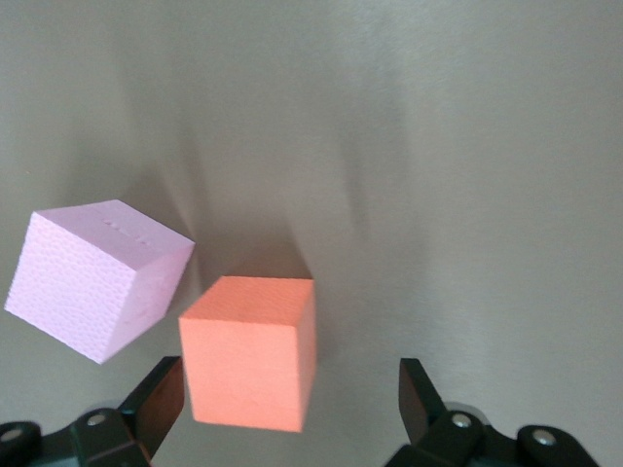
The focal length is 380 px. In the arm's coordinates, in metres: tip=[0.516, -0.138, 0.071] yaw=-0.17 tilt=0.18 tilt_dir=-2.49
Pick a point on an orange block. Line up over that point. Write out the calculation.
Orange block: pixel (247, 333)
Where the gripper would land: (298, 355)
Gap right in the picture ≈ -0.024 m
Gap up in the picture ≈ 0.012 m
Picture right, in the arm's axes = (cos(yaw), sin(yaw)) = (cos(-0.17), sin(-0.17)) = (0.986, -0.169)
Picture up, in the arm's axes = (-sin(yaw), cos(yaw)) = (0.169, 0.986)
Move = gap right × picture right + gap up × picture up = -0.024 × (0.986, -0.169) + 0.012 × (0.169, 0.986) = (-0.022, 0.016) m
New position = tip + move = (0.516, -0.138) + (-0.022, 0.016) = (0.494, -0.122) m
Distance to move = √((-0.022)² + 0.016²) = 0.027 m
Already lined up (within 0.02 m)? 0.027 ≥ 0.02, so no
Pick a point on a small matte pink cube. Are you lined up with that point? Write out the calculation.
Small matte pink cube: pixel (98, 274)
Where the gripper would land: (298, 355)
Gap right in the picture ≈ -0.098 m
Gap up in the picture ≈ 0.040 m
Picture right, in the arm's axes = (cos(yaw), sin(yaw)) = (cos(-0.17), sin(-0.17)) = (0.986, -0.169)
Picture up, in the arm's axes = (-sin(yaw), cos(yaw)) = (0.169, 0.986)
Move = gap right × picture right + gap up × picture up = -0.098 × (0.986, -0.169) + 0.040 × (0.169, 0.986) = (-0.090, 0.056) m
New position = tip + move = (0.516, -0.138) + (-0.090, 0.056) = (0.426, -0.082) m
Distance to move = √((-0.090)² + 0.056²) = 0.106 m
Lined up (within 0.02 m)? 0.106 ≥ 0.02, so no
